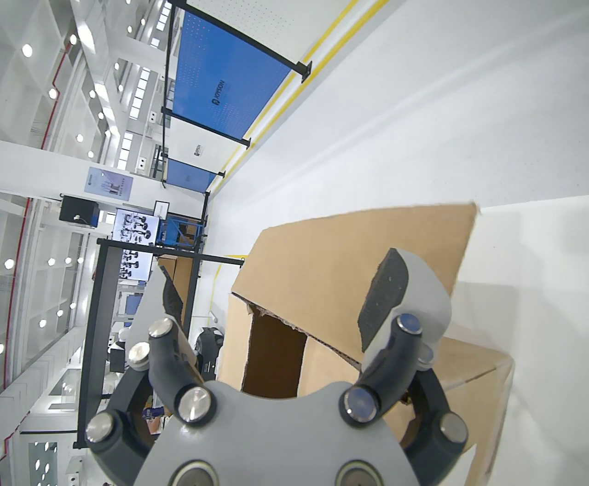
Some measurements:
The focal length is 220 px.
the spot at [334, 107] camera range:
148.5 cm.
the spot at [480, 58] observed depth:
70.6 cm.
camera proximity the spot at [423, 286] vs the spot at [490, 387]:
The spot at [423, 286].
